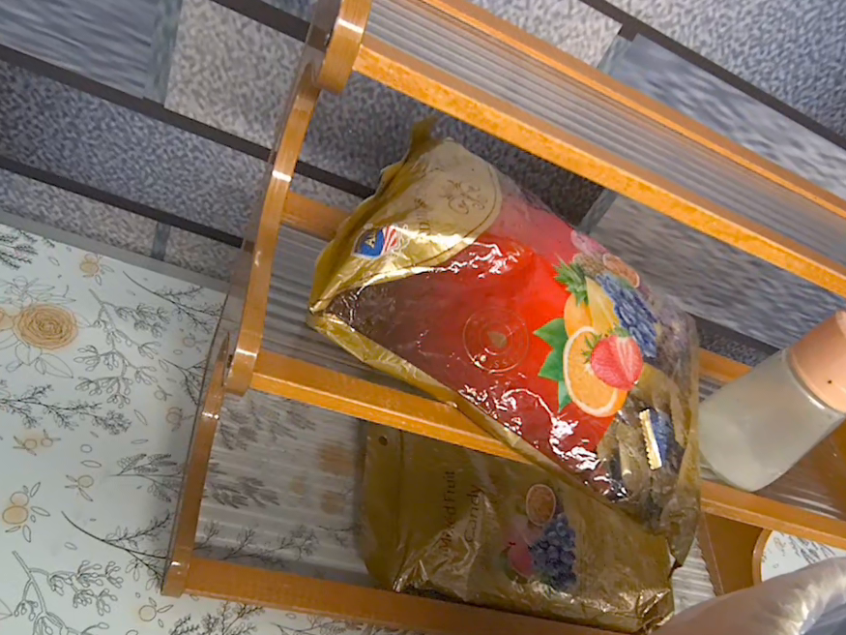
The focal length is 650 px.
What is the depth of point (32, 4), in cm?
42.1
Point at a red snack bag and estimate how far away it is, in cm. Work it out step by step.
Location: (463, 291)
Endpoints: (351, 215), (695, 432)
Apparent size = sqrt((695 - 351)**2 + (432 - 215)**2) = 407 px
Physical size ~ 22.1 cm
Distance = focal length * physical size / apparent size = 650 * 22.1 / 407 = 35.3 cm
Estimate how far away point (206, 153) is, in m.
0.503
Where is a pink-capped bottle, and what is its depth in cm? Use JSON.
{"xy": [773, 412], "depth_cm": 40.5}
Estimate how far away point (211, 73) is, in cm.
45.7
